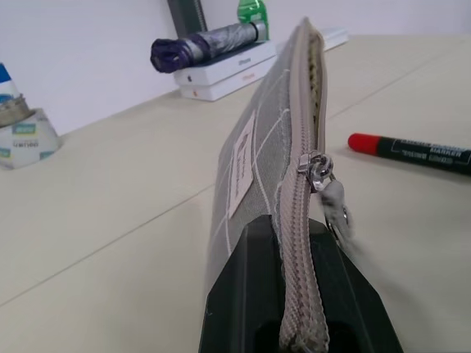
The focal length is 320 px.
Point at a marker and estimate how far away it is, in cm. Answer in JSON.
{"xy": [464, 161], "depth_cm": 23.3}
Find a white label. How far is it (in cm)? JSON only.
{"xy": [242, 159], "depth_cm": 14.1}
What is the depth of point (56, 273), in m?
0.244
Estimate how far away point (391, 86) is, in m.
0.410
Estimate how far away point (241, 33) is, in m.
0.564
